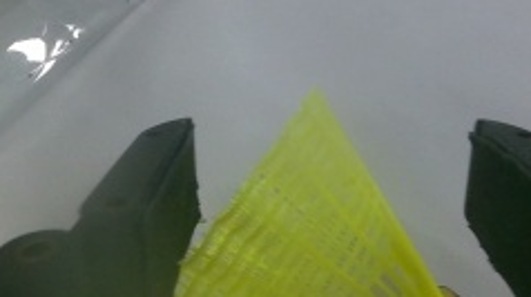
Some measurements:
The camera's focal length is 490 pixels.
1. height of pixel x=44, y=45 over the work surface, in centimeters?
0 centimeters.
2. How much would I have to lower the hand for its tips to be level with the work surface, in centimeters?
4 centimeters.
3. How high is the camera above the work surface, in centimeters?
14 centimeters.
